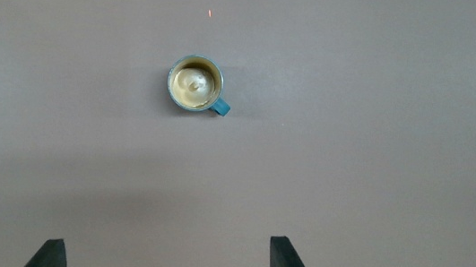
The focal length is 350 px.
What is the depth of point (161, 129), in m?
0.605
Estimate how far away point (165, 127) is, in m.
0.605
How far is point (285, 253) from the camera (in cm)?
13.1
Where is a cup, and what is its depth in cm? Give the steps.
Location: (195, 78)
Endpoints: (188, 55), (202, 110)
Size in the image = sqrt((202 - 188)**2 + (110 - 55)**2) = 57 px
True size ~ 9.1 cm
Depth = focal length * true size / size in the image = 350 * 9.1 / 57 = 55.9 cm
